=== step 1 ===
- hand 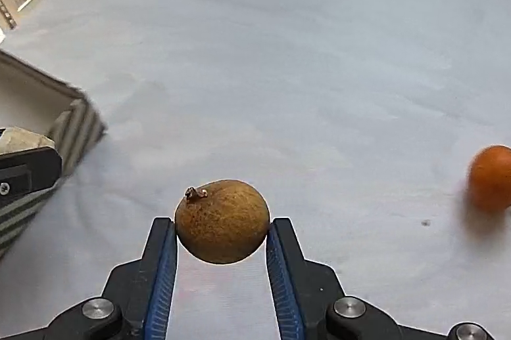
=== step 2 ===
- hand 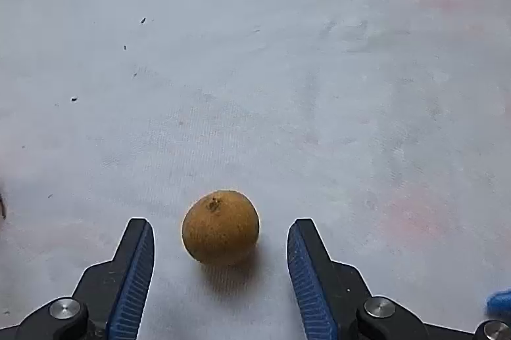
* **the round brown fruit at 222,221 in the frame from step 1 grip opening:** 2.7 cm
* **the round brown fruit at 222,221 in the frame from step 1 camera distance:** 11.1 cm
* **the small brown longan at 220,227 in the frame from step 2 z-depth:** 11.9 cm
